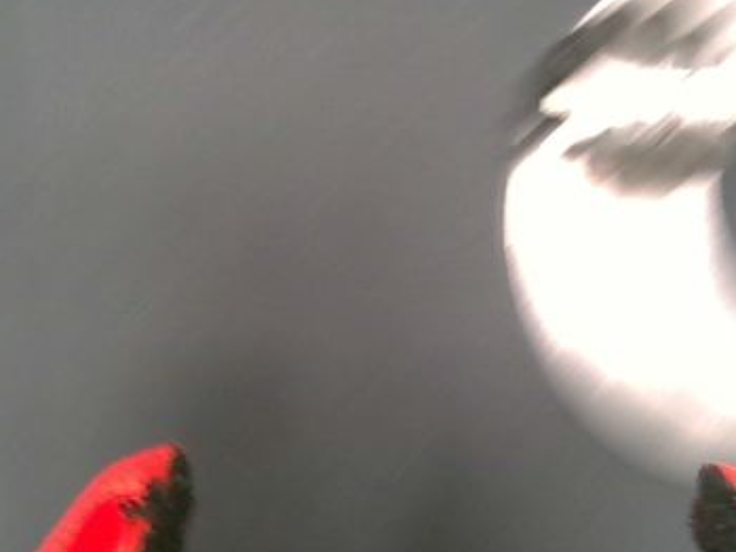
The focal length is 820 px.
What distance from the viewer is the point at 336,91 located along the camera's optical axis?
7.66 inches

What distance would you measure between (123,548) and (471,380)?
0.142 metres

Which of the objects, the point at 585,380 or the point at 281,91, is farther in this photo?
the point at 585,380

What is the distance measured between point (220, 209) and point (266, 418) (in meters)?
0.052

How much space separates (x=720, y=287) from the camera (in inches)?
8.51

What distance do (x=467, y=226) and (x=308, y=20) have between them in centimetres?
6.2

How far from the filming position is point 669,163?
21.0 centimetres

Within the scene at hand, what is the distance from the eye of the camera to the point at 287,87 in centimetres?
19.3

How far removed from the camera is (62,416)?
0.193 meters

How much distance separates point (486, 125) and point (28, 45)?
107 millimetres

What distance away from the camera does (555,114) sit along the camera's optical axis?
8.03 inches

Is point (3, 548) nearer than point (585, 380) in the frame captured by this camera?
Yes

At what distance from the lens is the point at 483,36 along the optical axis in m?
0.199

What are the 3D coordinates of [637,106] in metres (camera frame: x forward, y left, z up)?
(0.207, -0.068, 0.043)

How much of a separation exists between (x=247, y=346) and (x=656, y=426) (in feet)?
0.360

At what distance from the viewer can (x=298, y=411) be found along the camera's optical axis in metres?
0.203

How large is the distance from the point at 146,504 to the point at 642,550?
0.582ft

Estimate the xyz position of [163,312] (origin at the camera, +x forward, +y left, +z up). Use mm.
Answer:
(194, 48, -9)

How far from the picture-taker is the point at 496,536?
21.4 centimetres

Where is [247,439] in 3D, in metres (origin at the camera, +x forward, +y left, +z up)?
(0.201, 0.030, -0.040)
